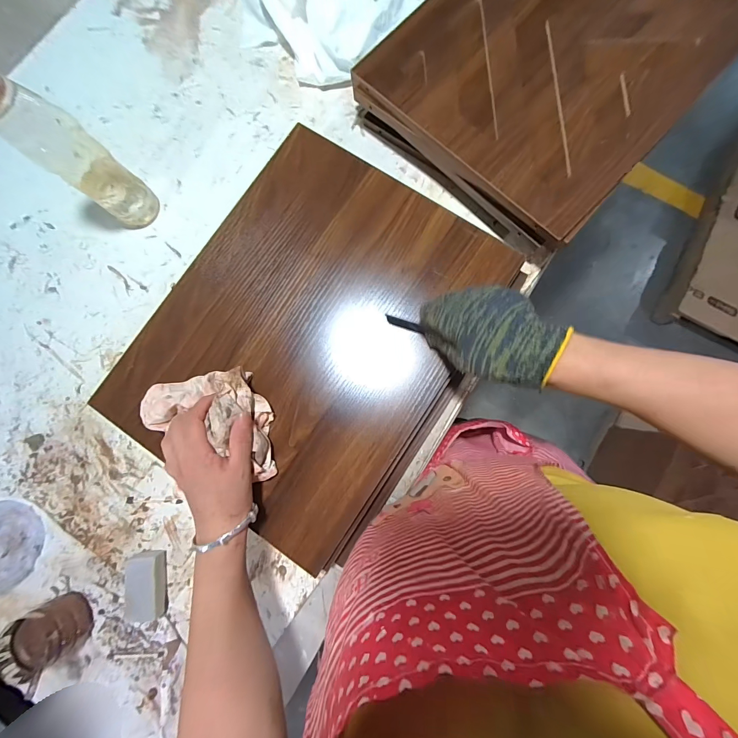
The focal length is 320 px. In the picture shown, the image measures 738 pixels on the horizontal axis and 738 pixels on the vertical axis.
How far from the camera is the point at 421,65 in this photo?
1.289 ft

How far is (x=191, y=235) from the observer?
1.465 ft

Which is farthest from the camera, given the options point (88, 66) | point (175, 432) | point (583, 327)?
point (583, 327)

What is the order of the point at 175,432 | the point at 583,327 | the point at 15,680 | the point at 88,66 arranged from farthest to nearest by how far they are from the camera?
the point at 583,327 → the point at 88,66 → the point at 15,680 → the point at 175,432

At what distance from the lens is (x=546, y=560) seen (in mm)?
166

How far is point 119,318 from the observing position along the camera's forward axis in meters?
0.435

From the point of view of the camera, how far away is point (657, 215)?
1394 millimetres

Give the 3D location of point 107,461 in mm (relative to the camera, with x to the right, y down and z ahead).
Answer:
(-344, 122, 417)

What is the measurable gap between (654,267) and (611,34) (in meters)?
1.307

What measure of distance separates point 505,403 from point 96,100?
4.566 ft

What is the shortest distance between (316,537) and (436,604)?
21.1cm

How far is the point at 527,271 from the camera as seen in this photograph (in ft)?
1.378

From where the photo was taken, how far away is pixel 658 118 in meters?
0.365

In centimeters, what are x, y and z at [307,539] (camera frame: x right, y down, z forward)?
(-6.7, 18.5, 34.3)

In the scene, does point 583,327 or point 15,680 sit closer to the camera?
point 15,680

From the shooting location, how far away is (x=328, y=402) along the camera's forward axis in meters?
0.357

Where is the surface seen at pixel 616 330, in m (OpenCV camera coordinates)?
(1.034, -0.160, 1.320)

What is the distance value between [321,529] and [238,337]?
9.31 inches

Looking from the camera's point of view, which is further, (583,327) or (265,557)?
(583,327)

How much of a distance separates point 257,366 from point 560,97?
484 mm

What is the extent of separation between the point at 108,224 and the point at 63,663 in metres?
0.577

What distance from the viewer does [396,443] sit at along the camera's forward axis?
0.348m

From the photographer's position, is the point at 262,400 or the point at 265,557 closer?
the point at 262,400
